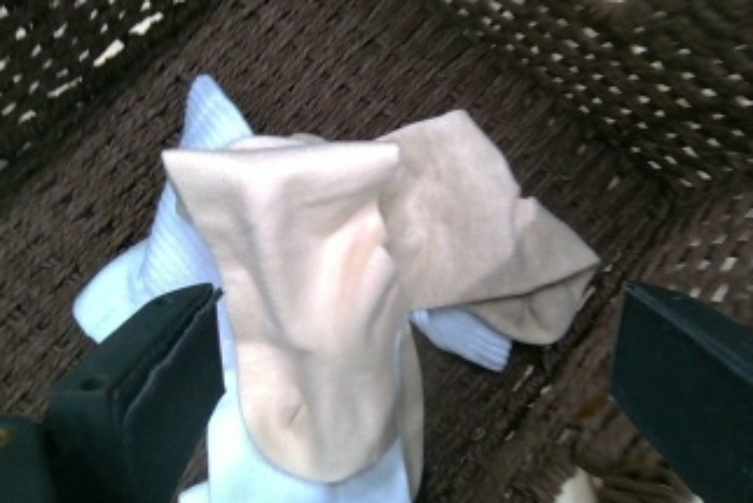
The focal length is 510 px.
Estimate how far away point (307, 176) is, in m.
0.169
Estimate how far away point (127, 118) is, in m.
0.232
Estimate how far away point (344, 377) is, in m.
0.188
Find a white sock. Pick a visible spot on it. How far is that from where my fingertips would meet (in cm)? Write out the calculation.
Where the fingertips would meet: at (410, 312), depth ~ 11.4 cm
White sock: at (452, 326), depth ~ 22.5 cm
Ahead = object depth - fingertip depth = 22.5 - 11.4 = 11.1 cm
Right of the fingertips ~ 2.8 cm
Down from the fingertips ~ 1.4 cm
Distance = sqrt(ahead**2 + right**2 + down**2) = sqrt(11.1**2 + 2.8**2 + 1.4**2) = 11.5 cm
